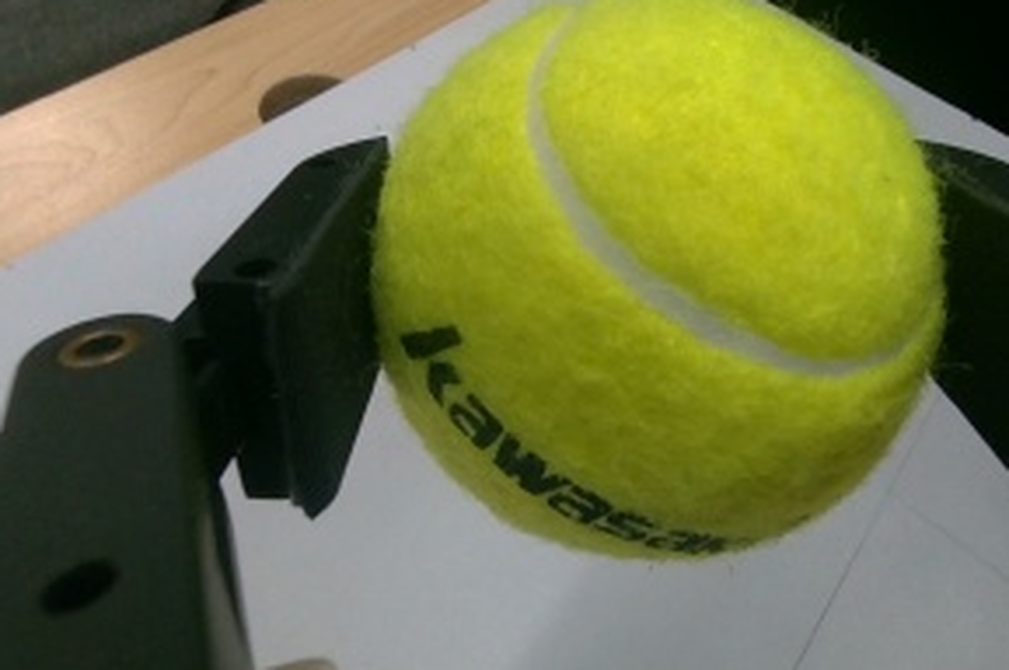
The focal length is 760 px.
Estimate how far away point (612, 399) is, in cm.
7.2
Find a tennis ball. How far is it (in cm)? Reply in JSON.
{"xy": [654, 266], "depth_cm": 6.9}
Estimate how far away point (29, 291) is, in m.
0.268
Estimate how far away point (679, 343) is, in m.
0.070
